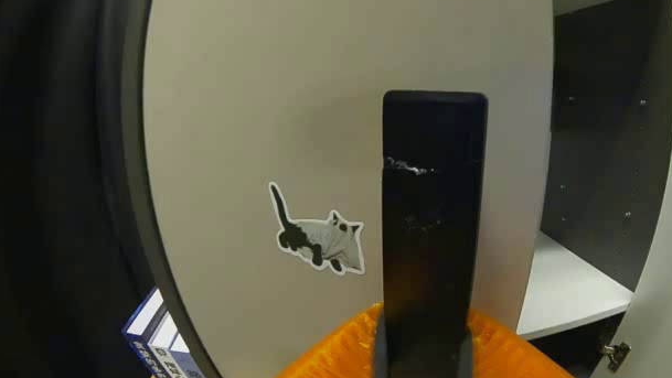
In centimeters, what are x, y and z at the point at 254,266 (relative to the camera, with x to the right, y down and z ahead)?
(-3.9, 4.1, 16.0)

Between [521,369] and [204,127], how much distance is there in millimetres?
157

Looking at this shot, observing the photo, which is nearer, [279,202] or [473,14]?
[473,14]

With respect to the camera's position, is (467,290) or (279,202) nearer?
(467,290)

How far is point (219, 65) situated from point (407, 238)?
0.362 ft

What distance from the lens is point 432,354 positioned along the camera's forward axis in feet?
0.35

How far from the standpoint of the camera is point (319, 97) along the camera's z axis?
130mm

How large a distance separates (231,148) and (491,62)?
112mm

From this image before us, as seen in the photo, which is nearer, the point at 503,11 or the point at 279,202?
the point at 503,11

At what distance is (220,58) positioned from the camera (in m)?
0.14

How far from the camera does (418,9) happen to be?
0.363ft

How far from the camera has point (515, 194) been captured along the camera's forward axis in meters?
0.12

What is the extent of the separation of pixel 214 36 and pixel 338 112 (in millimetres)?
68

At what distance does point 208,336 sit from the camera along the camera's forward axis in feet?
0.58

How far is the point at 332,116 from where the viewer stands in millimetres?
132

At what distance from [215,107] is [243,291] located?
3.85 inches

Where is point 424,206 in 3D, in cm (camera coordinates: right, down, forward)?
(2.3, 0.6, 9.1)

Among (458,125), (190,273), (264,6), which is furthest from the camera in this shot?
(190,273)

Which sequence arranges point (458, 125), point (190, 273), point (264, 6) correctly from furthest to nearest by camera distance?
point (190, 273) → point (264, 6) → point (458, 125)

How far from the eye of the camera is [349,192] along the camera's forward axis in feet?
0.46

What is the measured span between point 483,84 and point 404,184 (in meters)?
0.06

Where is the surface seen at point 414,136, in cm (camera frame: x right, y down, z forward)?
(2.0, -1.5, 8.7)

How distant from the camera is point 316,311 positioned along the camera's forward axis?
16.3 centimetres
